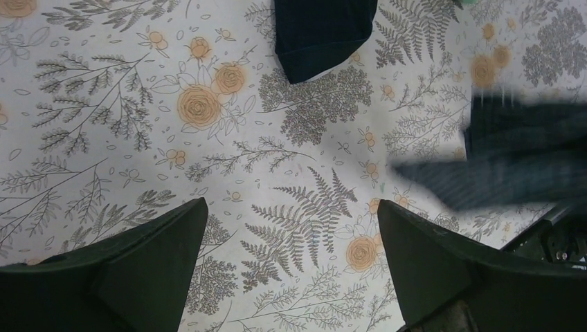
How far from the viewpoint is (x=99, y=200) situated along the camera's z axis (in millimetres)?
259

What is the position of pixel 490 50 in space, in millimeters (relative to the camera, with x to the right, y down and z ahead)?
(264, -160, 397)

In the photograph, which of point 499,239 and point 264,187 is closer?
point 264,187

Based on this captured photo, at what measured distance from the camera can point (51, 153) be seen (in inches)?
9.71

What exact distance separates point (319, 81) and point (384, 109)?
8.6cm

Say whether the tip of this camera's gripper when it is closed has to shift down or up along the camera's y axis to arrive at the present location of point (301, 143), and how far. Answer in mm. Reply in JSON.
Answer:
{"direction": "up", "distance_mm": 46}

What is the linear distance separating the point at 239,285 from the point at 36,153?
8.36 inches

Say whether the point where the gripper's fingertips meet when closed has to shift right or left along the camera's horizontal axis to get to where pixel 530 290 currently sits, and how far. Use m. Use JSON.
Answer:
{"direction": "right", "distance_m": 0.044}

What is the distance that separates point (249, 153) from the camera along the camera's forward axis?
0.982 feet

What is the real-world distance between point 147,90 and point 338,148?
0.199 meters

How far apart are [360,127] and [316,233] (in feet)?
0.422

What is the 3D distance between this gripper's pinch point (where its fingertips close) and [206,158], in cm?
16.2

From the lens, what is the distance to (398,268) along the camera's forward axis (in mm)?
120

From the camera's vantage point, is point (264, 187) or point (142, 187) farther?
point (264, 187)

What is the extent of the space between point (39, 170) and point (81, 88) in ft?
0.252

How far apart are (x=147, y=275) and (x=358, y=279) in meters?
0.294

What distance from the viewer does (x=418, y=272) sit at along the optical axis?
0.100 meters

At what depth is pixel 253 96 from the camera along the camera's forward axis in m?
0.299

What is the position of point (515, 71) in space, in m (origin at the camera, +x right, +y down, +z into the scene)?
(0.309, -0.137, 0.413)

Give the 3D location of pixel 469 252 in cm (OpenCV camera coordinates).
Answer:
(4.8, 2.3, 8.1)

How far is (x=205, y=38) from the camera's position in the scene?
0.283 m

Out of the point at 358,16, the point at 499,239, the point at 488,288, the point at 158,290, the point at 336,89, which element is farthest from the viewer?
the point at 499,239

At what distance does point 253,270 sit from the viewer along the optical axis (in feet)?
0.995

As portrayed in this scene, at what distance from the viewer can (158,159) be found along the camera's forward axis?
273mm

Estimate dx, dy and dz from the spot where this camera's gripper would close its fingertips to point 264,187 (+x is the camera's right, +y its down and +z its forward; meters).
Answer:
(-0.029, 0.000, 0.156)

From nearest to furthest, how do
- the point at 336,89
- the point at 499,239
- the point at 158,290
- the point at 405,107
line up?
the point at 158,290, the point at 336,89, the point at 405,107, the point at 499,239

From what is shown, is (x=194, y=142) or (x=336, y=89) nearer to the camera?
(x=194, y=142)
